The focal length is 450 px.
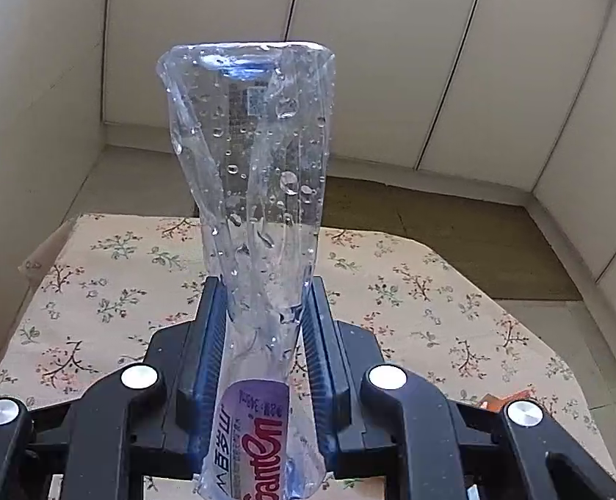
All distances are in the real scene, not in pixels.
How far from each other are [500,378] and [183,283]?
35.6 centimetres

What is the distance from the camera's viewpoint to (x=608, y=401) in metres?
0.794

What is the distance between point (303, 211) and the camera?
0.098m

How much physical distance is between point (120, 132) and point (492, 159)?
3.215 ft

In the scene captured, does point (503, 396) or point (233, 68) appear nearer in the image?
point (233, 68)

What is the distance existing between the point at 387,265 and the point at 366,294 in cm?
6.2

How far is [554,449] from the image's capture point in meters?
0.062

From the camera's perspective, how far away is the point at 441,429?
0.226 feet

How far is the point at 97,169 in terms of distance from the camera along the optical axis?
3.242 ft

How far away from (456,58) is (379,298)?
71.3 centimetres

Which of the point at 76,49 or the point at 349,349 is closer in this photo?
the point at 349,349

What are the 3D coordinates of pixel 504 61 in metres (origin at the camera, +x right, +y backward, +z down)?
(0.489, -0.956, -0.436)

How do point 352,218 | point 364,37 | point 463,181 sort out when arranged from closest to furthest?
point 364,37 < point 352,218 < point 463,181

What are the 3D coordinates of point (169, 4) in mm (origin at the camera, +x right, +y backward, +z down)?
(-283, -803, -501)

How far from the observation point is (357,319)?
1.542ft

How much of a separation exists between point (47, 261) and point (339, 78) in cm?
72.7

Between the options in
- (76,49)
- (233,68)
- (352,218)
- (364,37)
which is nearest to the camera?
(233,68)

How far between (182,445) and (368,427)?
0.031 m

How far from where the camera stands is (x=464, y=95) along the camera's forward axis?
39.82 inches

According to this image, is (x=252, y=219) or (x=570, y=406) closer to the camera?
(x=252, y=219)

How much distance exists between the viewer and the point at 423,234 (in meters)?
1.092

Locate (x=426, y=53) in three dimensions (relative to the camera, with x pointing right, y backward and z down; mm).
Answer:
(278, -934, -433)

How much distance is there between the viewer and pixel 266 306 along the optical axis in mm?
103
